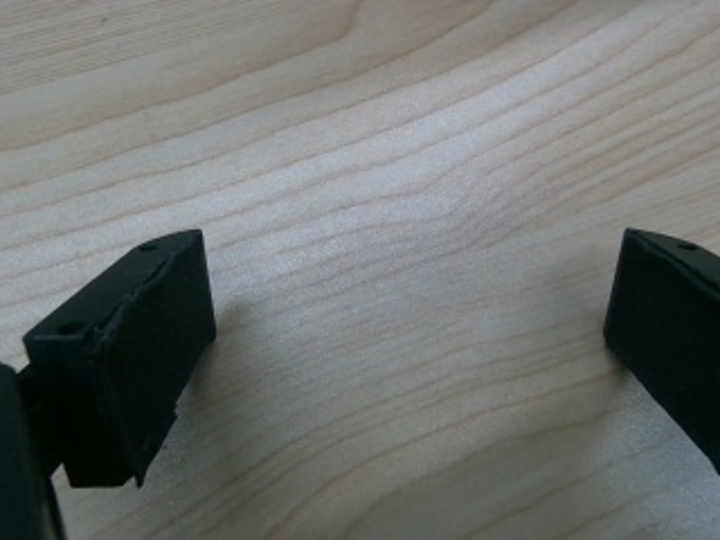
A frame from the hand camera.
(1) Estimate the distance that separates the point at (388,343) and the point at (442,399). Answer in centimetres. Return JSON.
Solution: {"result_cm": 1.5}
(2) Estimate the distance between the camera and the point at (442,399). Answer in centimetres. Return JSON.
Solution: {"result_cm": 9.6}
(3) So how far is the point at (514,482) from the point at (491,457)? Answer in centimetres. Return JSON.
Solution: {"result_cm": 0.6}
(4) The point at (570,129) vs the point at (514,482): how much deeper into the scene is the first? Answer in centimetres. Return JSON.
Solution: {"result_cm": 3.2}
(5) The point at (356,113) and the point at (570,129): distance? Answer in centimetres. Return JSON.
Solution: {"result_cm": 5.4}
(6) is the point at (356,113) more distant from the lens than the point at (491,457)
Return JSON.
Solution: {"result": true}
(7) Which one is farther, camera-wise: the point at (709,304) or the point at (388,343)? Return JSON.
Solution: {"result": "point at (388,343)"}
